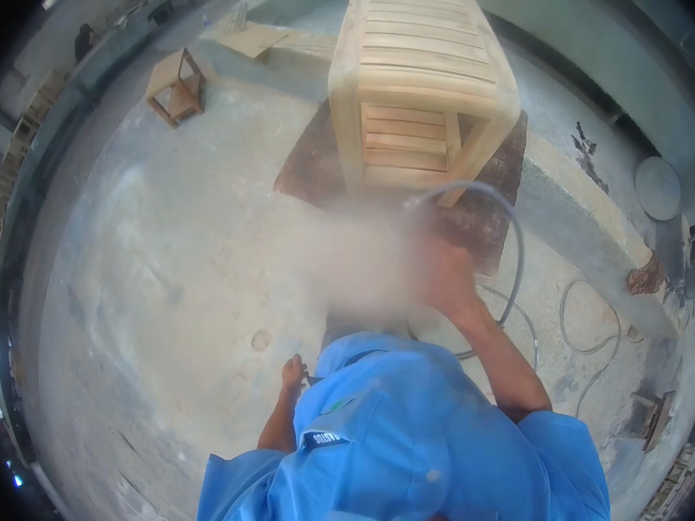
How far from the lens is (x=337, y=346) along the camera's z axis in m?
0.56

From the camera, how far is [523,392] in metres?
0.27

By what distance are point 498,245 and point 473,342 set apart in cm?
52.0

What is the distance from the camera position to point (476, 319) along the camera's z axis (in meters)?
0.30

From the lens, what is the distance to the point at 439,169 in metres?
0.63

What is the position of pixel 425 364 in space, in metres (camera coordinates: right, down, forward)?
(0.124, 0.169, 0.395)

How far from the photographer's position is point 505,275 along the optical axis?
4.165ft

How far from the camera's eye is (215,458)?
279 millimetres

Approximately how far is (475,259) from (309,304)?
0.89 metres

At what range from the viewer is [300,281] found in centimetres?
138.8

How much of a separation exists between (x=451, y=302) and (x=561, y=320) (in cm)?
154.7

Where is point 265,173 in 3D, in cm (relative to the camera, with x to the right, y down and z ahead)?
(-49.9, -52.7, 150.7)

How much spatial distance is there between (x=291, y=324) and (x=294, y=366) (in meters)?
0.75

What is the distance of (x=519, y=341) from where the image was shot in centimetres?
125.5

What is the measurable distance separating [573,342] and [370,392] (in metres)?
1.71

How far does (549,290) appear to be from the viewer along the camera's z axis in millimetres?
1279

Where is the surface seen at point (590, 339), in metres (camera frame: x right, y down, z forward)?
(1.599, 0.526, 1.157)

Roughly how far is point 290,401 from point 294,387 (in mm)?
59
